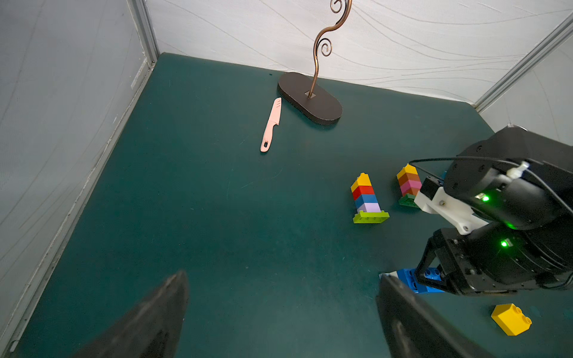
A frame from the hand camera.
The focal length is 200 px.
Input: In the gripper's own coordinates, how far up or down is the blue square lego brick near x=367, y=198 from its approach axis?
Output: down by 5.5 inches
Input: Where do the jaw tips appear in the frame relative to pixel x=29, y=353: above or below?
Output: above
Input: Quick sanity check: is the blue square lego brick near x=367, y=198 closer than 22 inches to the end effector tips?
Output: yep
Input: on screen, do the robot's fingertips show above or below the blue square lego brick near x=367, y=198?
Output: below
